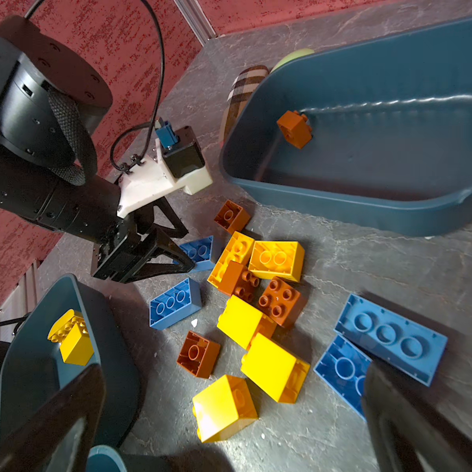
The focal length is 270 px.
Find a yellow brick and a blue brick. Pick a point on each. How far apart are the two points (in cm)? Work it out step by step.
Yellow brick: pixel (271, 367), depth ≈ 20.3 cm
Blue brick: pixel (177, 303), depth ≈ 30.9 cm
Gap across the image ≈ 9.4 cm
Depth gap = 30.9 - 20.3 = 10.6 cm
Distance = sqrt(gap across the image^2 + depth gap^2) = sqrt(9.4^2 + 10.6^2) = 14.2 cm
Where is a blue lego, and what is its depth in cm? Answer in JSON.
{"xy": [389, 336], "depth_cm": 18.9}
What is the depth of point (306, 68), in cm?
30.6
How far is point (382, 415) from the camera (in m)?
0.078
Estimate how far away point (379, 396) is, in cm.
8.0
